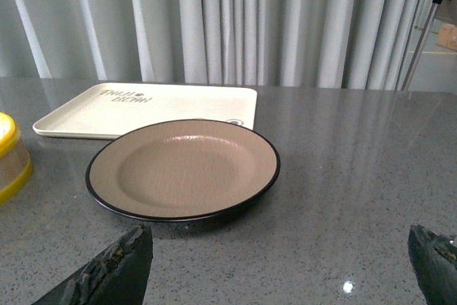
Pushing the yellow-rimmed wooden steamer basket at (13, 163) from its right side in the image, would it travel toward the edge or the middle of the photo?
The edge.
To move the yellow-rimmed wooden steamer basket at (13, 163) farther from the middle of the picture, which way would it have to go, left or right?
Left.
